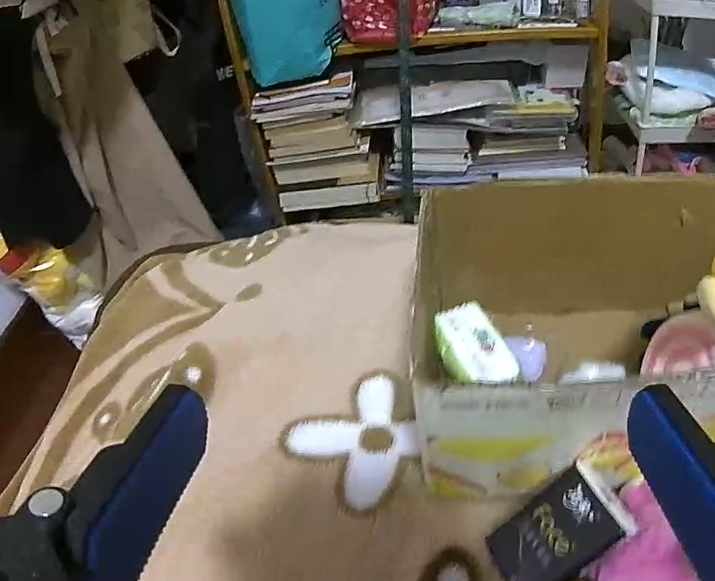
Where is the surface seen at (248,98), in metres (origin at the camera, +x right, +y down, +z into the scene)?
(-0.215, -0.360, 0.938)

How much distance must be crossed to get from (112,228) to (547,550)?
0.993 m

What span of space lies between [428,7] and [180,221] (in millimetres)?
632

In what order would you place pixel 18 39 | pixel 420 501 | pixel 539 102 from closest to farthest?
pixel 420 501
pixel 18 39
pixel 539 102

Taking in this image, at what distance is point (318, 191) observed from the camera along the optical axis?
106.2 cm

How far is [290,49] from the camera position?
831 millimetres

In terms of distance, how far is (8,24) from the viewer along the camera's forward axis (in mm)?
632

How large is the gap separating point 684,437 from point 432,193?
9.10 inches

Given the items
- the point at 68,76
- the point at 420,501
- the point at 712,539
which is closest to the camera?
the point at 712,539

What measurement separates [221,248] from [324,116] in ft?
1.669

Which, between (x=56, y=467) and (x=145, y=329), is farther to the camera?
(x=145, y=329)

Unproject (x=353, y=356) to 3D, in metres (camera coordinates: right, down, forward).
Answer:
(-0.003, 0.046, 0.360)

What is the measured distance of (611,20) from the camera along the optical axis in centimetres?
82.8

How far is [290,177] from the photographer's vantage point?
1.042 metres

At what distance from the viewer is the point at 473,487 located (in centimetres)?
25.2

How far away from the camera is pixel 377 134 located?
1.009 meters

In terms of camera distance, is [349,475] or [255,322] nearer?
[349,475]

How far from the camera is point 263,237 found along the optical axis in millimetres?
510

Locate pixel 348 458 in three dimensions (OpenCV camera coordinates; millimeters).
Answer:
(-7, 100, 300)

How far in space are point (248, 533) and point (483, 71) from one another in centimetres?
92.6

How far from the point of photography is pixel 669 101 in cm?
71.9

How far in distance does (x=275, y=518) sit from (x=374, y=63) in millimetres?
857

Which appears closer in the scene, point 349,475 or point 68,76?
point 349,475
